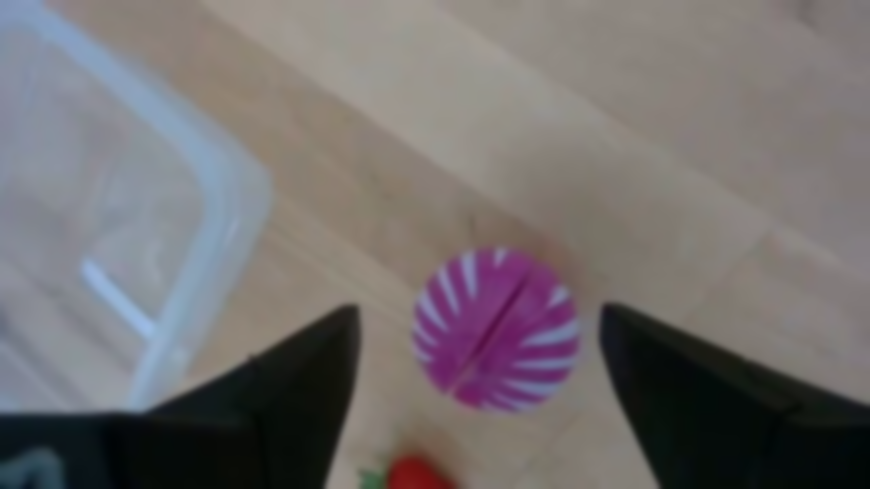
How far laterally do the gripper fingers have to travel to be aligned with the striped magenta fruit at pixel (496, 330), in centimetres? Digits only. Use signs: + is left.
-0.7
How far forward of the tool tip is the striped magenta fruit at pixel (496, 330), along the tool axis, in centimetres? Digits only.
1.9
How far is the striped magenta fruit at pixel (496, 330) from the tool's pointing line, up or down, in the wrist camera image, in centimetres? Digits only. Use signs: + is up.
-1.4
